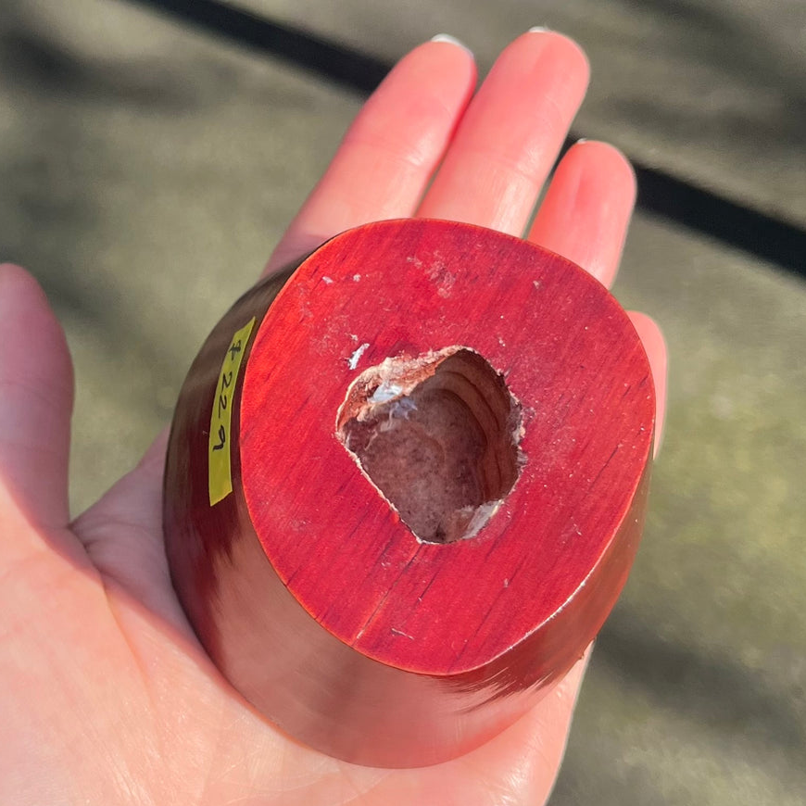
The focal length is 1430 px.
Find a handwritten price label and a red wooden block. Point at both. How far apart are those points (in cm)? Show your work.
Handwritten price label: pixel (224, 418), depth ~ 20.8 cm
Red wooden block: pixel (453, 471), depth ~ 22.0 cm
Offset across the image ~ 3.4 cm
Depth offset = 22.0 - 20.8 = 1.2 cm
Distance = sqrt(offset across the image**2 + depth offset**2) = sqrt(3.4**2 + 1.2**2) = 3.6 cm
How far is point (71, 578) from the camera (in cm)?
23.9
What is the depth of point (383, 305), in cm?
20.5
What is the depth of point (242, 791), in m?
0.242
